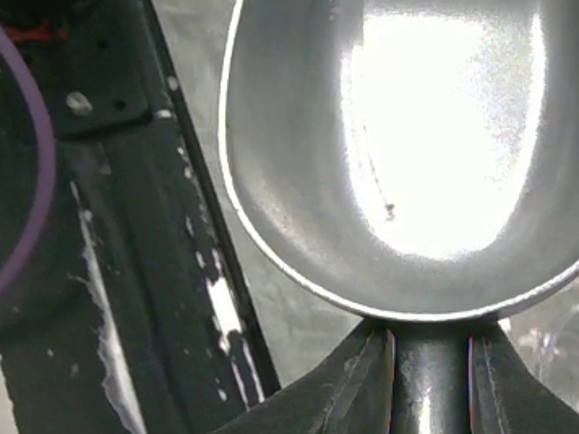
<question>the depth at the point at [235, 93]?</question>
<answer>About 14.1 centimeters.</answer>
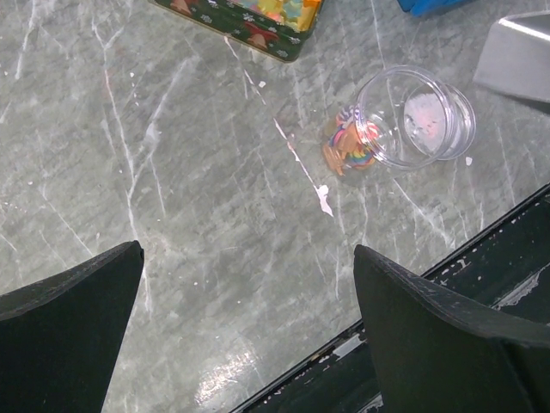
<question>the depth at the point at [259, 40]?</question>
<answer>About 36.6 centimeters.</answer>
